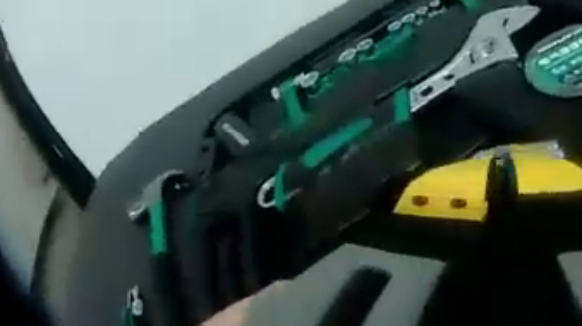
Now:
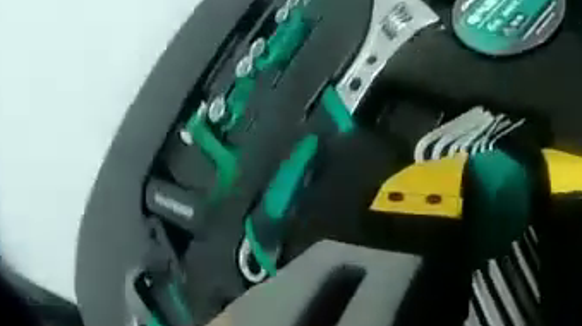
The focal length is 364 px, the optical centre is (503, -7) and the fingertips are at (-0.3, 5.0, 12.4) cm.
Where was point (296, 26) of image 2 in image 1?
[404, 38]
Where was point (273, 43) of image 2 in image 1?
[380, 47]
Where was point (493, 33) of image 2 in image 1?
[555, 76]
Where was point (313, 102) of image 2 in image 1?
[386, 95]
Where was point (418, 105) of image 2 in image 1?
[466, 119]
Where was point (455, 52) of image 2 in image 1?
[517, 85]
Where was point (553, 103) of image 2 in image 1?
out of view
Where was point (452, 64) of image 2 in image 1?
[511, 94]
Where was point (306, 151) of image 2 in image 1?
[358, 128]
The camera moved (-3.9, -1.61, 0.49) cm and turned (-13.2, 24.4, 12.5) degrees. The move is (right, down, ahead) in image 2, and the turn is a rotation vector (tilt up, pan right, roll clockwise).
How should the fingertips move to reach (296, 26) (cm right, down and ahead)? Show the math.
Same point in image 1: (404, 38)
Lens distortion: too large to triangulate
Depth ≈ 20.0 cm
Right of the camera ≈ -12.9 cm
Down from the camera ≈ 2.1 cm
Offset = (right, down, depth) - fingertips = (-12.9, 2.1, 20.0) - (-0.3, 5.0, 12.4) = (-12.6, -2.9, 7.6) cm
Is that point where the fingertips would close? no
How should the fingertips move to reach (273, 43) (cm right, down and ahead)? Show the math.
Same point in image 1: (380, 47)
Lens distortion: too large to triangulate
Depth ≈ 19.4 cm
Right of the camera ≈ -14.4 cm
Down from the camera ≈ 3.2 cm
Offset = (right, down, depth) - fingertips = (-14.4, 3.2, 19.4) - (-0.3, 5.0, 12.4) = (-14.1, -1.8, 7.0) cm
Is that point where the fingertips would close? no
